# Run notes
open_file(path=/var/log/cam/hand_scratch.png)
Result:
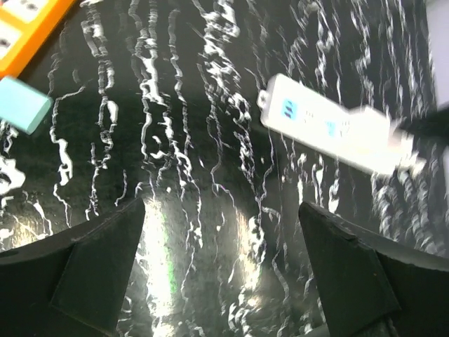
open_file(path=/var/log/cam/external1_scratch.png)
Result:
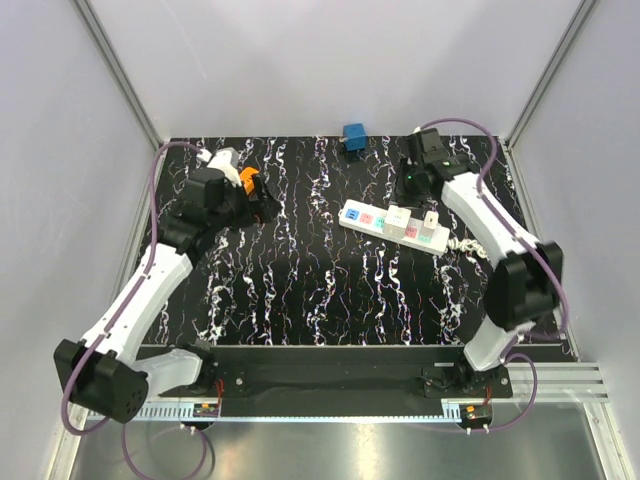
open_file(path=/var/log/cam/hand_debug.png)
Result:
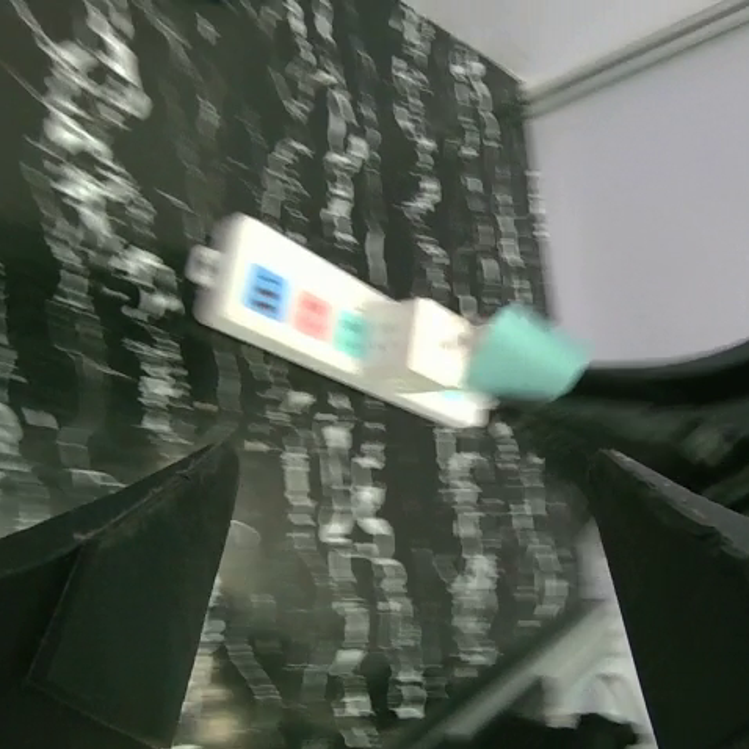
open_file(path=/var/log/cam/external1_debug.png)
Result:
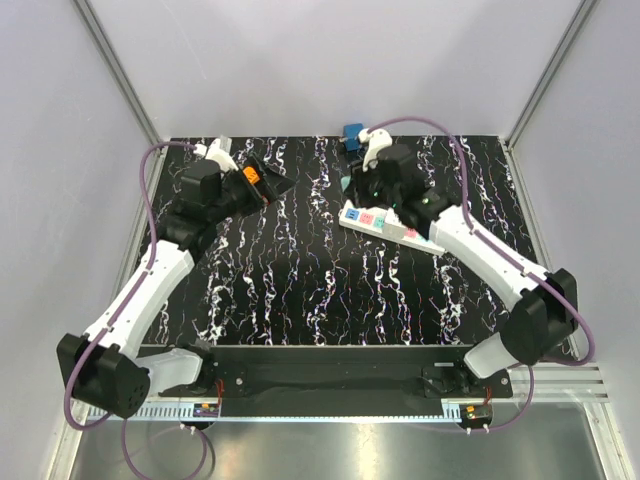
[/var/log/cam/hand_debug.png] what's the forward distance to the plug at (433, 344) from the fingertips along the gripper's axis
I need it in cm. About 24.4 centimeters.
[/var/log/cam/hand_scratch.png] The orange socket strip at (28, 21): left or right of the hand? Left.
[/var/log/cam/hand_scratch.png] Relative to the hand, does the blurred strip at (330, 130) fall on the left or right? Right.
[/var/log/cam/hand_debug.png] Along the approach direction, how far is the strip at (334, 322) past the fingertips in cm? About 25.8 centimeters.
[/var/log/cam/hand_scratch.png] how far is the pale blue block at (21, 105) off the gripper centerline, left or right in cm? 20.7 centimeters left.
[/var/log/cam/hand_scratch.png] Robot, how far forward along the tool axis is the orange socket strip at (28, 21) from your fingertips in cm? About 21.6 centimeters.
